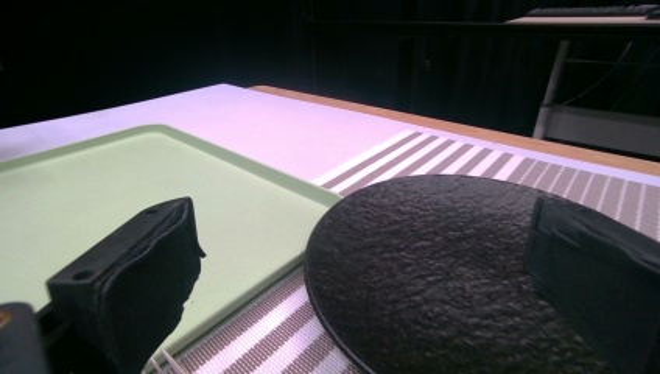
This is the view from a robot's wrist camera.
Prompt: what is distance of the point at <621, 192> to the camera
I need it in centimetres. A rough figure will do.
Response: 30 centimetres

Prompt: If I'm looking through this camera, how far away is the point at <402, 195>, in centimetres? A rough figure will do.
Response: 27 centimetres

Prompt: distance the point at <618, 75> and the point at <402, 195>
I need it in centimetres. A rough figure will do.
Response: 165 centimetres

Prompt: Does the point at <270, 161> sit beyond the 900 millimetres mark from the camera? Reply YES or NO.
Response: NO

